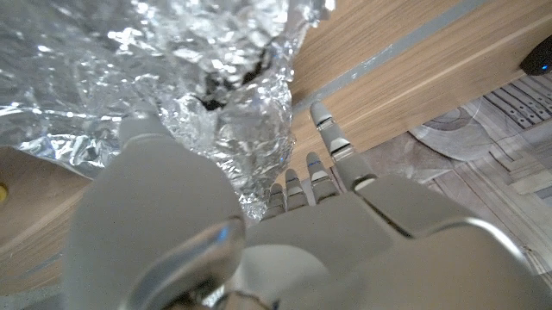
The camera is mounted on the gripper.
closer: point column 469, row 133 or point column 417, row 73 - Point column 417, row 73.
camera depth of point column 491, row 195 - 29.9 cm.
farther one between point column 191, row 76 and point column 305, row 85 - Point column 305, row 85.
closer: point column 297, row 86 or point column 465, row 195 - Point column 297, row 86.
